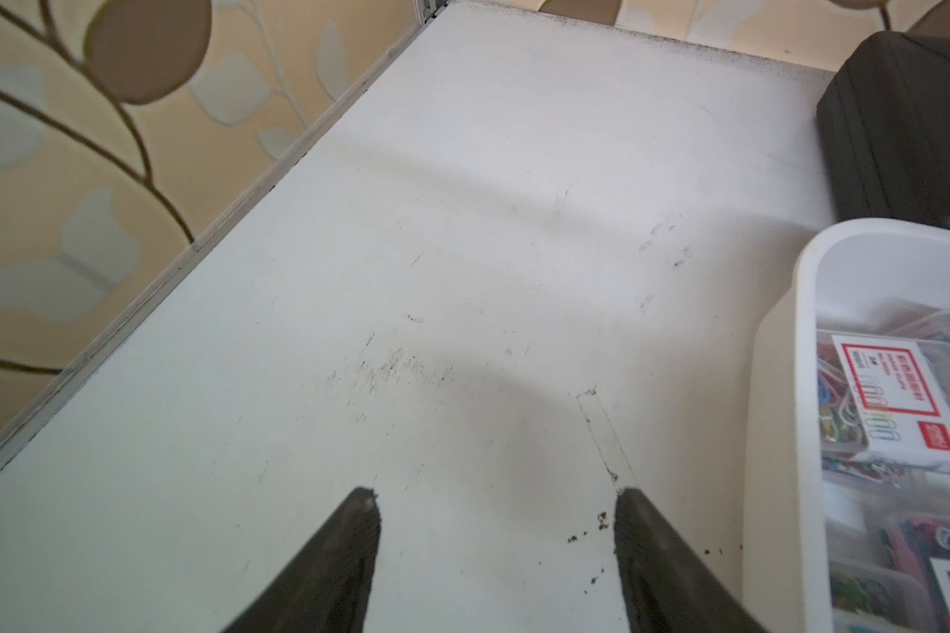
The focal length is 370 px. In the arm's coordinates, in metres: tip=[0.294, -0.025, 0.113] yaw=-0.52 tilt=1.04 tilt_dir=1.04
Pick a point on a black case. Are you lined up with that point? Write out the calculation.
Black case: at (926, 104)
Where the gripper would land, going straight down: (494, 530)
Error right in the picture ≈ 0.270 m
Error up in the picture ≈ 0.213 m
Picture right, in the arm's axes = (cos(yaw), sin(yaw)) = (cos(-0.52), sin(-0.52)) = (0.868, -0.497)
Picture up, in the arm's axes = (-sin(yaw), cos(yaw)) = (0.497, 0.868)
Move = error right × picture right + error up × picture up = 0.270 × (0.868, -0.497) + 0.213 × (0.497, 0.868) = (0.340, 0.051) m
Goal = tip + move = (0.294, -0.025) + (0.340, 0.051) = (0.634, 0.026) m
Distance to move = √(0.340² + 0.051²) = 0.344 m
Lined up (within 0.02 m)? 0.344 ≥ 0.02, so no
